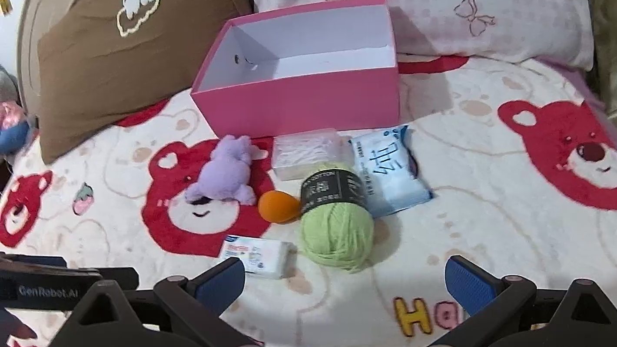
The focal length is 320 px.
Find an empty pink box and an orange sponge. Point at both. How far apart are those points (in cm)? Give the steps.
Empty pink box: pixel (303, 99), depth: about 41.4 cm
Orange sponge: pixel (278, 206), depth: about 38.6 cm
Offset in the image plane: about 14.1 cm
Depth offset = 41.4 - 38.6 = 2.8 cm
Straight-line distance = sqrt(offset in the image plane^2 + depth offset^2) = sqrt(14.1^2 + 2.8^2) = 14.4 cm
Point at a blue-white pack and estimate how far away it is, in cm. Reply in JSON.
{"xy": [388, 171], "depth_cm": 39.7}
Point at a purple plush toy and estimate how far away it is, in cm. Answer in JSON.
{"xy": [223, 172], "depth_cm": 41.4}
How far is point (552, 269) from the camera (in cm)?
29.8
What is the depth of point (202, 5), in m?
0.488
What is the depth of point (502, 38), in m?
0.481
